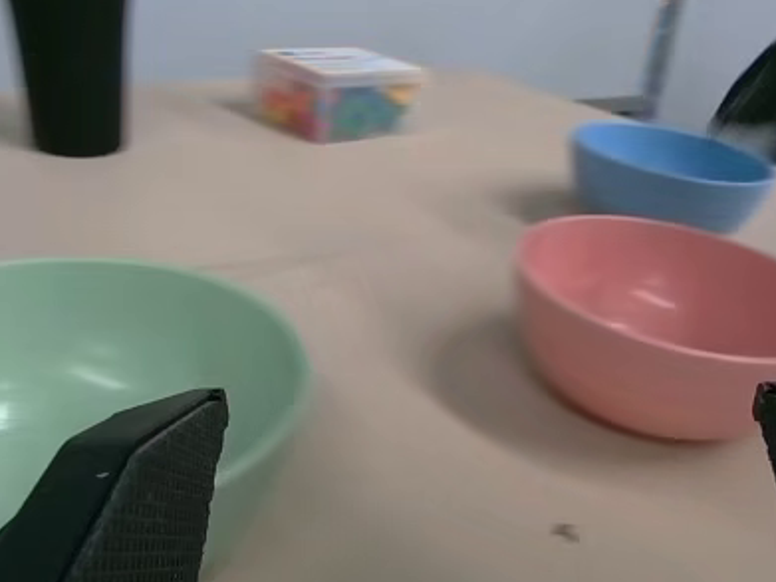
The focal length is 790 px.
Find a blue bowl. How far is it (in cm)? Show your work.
Position in the image: (644, 171)
Opposite edges: (572, 160), (766, 192)
Apparent size = √((766 − 572)² + (192 − 160)²) = 197 px
Actual size ≈ 11.4 cm
Distance from the camera = focal length × actual size ÷ apparent size = 790 × 11.4 ÷ 197 = 45.7 cm
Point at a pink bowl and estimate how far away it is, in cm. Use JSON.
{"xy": [655, 322], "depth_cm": 37.1}
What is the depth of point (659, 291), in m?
0.376
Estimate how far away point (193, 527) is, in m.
0.091
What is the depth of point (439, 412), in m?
0.309
